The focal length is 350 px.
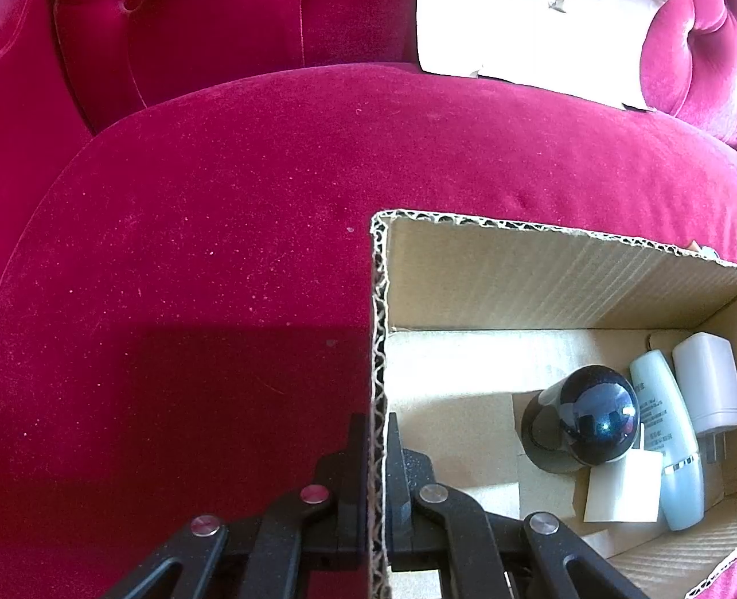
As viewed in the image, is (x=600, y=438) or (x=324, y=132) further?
(x=324, y=132)

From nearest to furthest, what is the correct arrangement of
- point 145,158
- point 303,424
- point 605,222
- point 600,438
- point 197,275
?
1. point 600,438
2. point 303,424
3. point 197,275
4. point 605,222
5. point 145,158

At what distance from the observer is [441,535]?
61 mm

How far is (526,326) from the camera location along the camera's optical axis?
0.471 feet

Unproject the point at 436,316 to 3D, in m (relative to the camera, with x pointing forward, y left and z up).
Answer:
(0.137, -0.027, -0.007)

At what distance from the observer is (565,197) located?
195mm

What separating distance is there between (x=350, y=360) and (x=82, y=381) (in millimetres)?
140

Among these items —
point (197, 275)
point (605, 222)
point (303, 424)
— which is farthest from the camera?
point (605, 222)

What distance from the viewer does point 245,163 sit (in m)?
0.20

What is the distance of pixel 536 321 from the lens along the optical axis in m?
0.14

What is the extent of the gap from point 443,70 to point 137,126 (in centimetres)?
29.0

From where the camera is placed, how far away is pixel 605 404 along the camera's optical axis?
0.308 feet

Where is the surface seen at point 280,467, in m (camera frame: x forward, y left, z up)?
(0.118, 0.034, -0.063)

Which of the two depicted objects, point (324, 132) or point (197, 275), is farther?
point (324, 132)

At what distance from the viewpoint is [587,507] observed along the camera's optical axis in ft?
0.34

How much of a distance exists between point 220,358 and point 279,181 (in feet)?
0.36

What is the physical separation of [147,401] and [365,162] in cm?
17.7

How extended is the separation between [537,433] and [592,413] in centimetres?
2.6

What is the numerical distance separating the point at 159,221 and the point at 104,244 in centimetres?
4.3

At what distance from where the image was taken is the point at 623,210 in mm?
195

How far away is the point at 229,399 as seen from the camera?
0.13m

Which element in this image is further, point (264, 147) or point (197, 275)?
point (264, 147)

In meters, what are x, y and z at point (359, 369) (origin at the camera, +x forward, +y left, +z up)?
(0.139, 0.003, -0.028)
